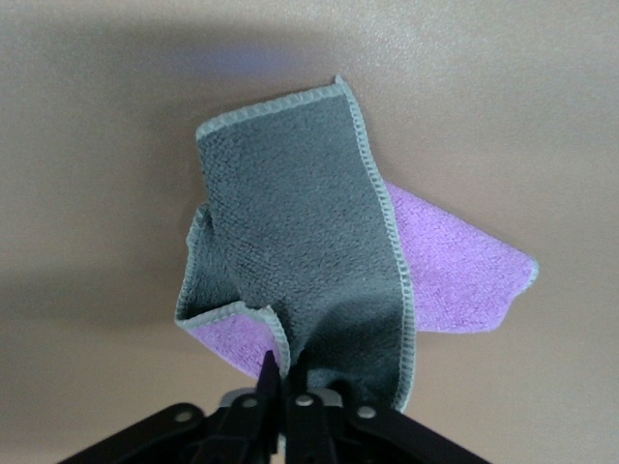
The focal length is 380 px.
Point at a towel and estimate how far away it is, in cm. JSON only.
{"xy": [297, 266], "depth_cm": 14.3}
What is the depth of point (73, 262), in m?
0.171
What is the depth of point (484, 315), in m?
0.183
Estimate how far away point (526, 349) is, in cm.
21.0
